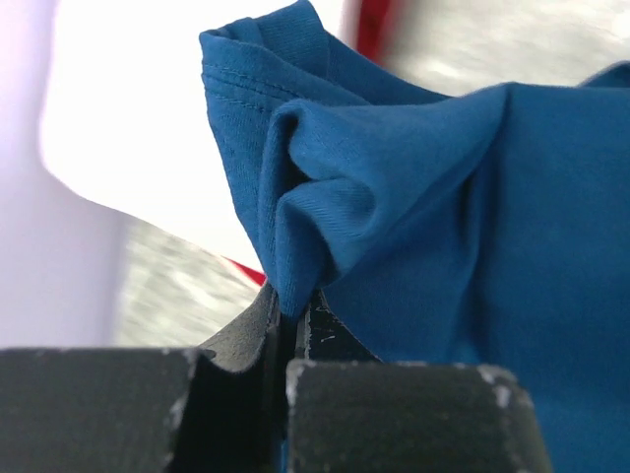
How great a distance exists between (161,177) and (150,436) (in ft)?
0.733

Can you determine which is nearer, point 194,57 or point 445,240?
point 445,240

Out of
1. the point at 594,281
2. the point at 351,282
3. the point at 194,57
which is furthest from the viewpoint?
the point at 194,57

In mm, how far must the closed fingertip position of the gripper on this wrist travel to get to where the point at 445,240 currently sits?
64

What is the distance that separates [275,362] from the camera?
76 millimetres

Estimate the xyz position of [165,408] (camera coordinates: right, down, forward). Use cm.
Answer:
(-1.2, 1.4, 3.1)

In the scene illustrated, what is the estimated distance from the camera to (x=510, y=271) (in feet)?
0.542

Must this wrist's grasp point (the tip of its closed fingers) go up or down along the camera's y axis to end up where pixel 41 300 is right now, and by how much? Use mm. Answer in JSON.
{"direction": "down", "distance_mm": 44}

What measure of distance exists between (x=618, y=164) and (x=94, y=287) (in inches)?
18.23

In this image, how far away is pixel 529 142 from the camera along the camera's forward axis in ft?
0.523

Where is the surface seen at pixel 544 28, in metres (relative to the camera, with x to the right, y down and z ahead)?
(0.105, -0.096, 0.174)

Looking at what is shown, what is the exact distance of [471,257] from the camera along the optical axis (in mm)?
164

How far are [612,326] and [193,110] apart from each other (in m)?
0.224

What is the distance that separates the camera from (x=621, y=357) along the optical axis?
156 millimetres

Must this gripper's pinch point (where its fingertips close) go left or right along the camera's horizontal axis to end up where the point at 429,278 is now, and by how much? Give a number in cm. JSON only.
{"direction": "right", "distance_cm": 5.3}

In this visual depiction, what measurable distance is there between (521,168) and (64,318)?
1.482ft

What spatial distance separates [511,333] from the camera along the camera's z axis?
167mm

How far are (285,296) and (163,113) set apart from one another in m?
0.171

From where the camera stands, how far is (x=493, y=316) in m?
0.168

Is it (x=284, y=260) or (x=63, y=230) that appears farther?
(x=63, y=230)

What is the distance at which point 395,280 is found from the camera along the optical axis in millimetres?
147

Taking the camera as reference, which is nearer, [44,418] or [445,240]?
[44,418]

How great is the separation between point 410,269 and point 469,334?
0.047 m

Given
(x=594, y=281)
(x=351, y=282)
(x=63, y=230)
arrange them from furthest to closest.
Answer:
(x=63, y=230), (x=594, y=281), (x=351, y=282)

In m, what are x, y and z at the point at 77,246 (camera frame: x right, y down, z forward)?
(-0.243, 0.008, 0.393)

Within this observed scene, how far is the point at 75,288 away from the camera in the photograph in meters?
0.409

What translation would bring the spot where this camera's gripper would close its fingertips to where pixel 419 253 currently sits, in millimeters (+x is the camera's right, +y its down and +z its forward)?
(48, -12, 3)
